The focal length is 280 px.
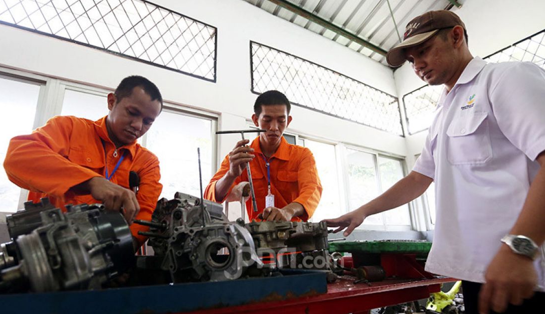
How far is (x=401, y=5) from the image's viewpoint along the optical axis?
5.03m

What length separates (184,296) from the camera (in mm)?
577

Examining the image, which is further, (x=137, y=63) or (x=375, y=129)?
(x=375, y=129)

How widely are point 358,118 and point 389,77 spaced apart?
1639 millimetres

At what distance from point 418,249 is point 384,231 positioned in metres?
4.08

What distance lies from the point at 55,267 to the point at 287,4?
188 inches

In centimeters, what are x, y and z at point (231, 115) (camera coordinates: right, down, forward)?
(-52, -53, 364)

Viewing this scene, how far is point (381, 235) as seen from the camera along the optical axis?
15.5 ft

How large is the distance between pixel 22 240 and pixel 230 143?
291 centimetres

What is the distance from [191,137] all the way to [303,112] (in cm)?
184

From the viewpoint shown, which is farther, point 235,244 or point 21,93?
point 21,93

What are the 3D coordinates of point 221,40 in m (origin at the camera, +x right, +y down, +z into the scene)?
(-0.71, -1.60, 3.91)

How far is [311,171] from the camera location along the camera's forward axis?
5.54 feet

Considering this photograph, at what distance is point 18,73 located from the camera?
2.57 metres

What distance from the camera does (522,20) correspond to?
4382mm

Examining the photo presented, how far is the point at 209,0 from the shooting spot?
3989 mm

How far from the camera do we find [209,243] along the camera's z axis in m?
0.73

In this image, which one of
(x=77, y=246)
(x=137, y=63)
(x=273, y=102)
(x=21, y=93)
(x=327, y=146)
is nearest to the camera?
(x=77, y=246)

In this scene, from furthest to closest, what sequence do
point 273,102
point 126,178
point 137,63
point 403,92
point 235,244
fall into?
point 403,92 → point 137,63 → point 273,102 → point 126,178 → point 235,244

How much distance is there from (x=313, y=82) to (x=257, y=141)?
329 cm

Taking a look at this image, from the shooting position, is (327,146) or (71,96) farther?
(327,146)

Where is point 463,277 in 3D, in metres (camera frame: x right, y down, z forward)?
(0.59, 0.37, 0.87)

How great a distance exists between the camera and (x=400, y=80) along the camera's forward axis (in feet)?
20.2
